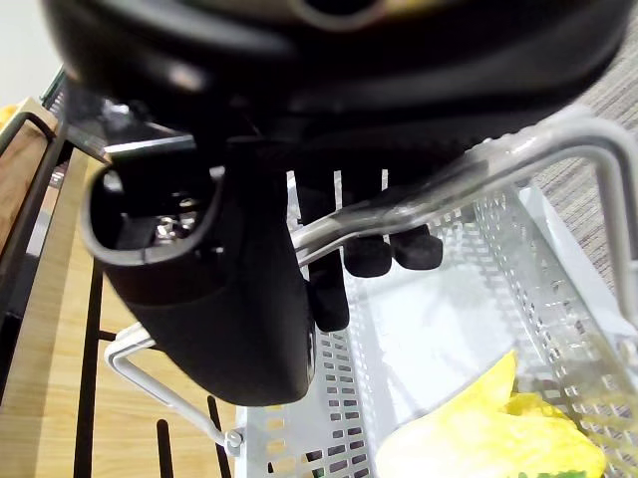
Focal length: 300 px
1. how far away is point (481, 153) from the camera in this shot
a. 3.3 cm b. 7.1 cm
b. 7.1 cm
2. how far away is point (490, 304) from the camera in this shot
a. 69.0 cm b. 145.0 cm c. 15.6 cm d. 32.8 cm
d. 32.8 cm
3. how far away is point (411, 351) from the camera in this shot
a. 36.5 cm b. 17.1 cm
a. 36.5 cm
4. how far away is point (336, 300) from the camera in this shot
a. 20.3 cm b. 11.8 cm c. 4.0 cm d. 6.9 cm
b. 11.8 cm
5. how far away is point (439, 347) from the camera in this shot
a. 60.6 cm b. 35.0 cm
b. 35.0 cm
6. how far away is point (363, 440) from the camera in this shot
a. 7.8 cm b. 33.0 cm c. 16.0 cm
b. 33.0 cm
